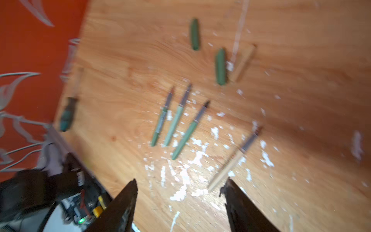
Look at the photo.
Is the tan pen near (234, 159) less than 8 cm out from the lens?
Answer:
No
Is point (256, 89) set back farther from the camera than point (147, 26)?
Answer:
No
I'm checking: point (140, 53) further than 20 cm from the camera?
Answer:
Yes
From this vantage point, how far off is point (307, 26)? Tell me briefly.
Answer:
Approximately 17.9 cm.
